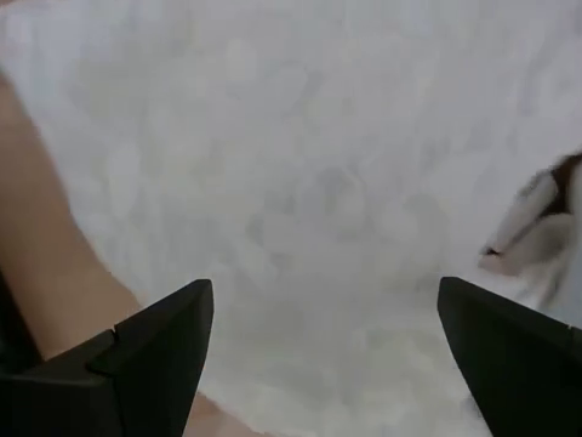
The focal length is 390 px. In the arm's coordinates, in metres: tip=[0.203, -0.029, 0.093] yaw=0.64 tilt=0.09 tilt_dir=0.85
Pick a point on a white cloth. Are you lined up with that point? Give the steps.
White cloth: at (298, 143)
Going straight down, the gripper lands at: (288, 194)
Offset right in the image ~ 0.005 m
Offset up in the image ~ 0.026 m
Image right, in the arm's axes = (cos(yaw), sin(yaw)) = (cos(0.64), sin(0.64)) = (0.802, 0.597)
Image up, in the arm's axes = (-sin(yaw), cos(yaw)) = (-0.597, 0.802)
Move = offset right * image right + offset up * image up = 0.005 * (0.802, 0.597) + 0.026 * (-0.597, 0.802) = (-0.012, 0.024) m
Goal = tip + move = (0.203, -0.029) + (-0.012, 0.024) = (0.191, -0.005) m
Distance to move = sqrt((-0.012)**2 + 0.024**2) = 0.027 m
Lined up (within 0.02 m)? 0.027 >= 0.02, so no
